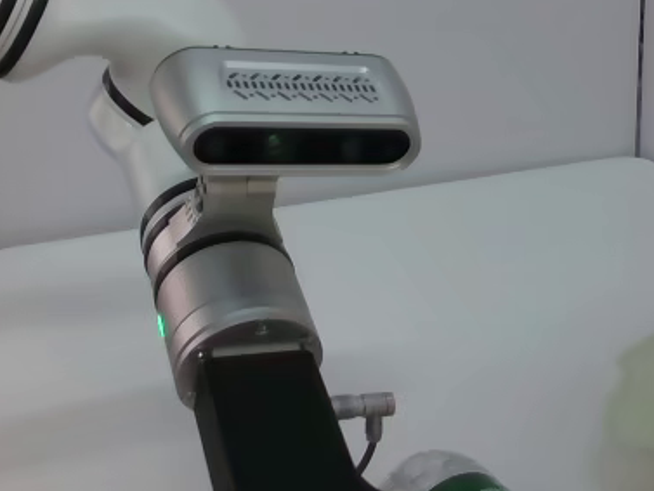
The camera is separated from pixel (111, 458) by fifty-eight centimetres.
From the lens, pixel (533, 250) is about seventy-nine centimetres away.
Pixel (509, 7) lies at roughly ninety centimetres from the camera.
